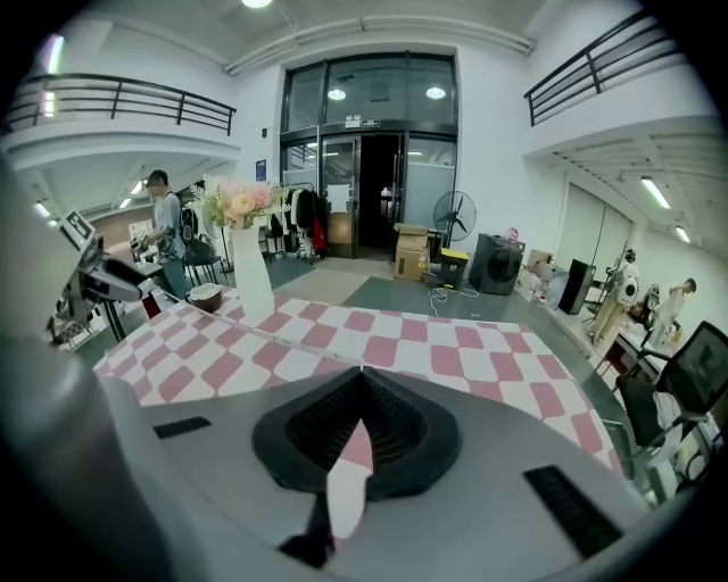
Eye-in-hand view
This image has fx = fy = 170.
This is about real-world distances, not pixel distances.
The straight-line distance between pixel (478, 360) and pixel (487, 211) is 316.5 centimeters.
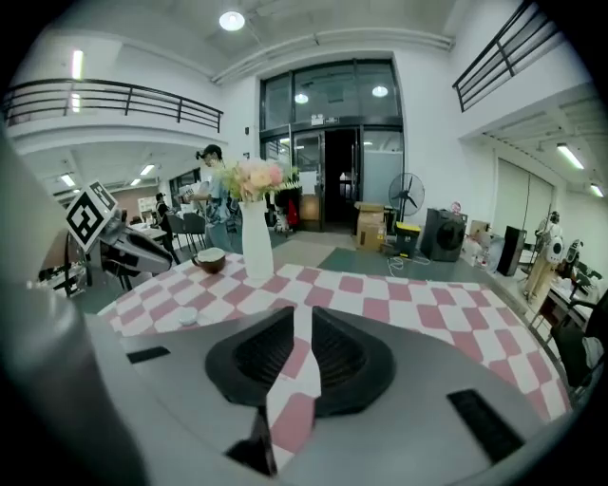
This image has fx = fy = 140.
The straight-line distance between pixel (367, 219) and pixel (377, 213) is 25.6 centimeters.
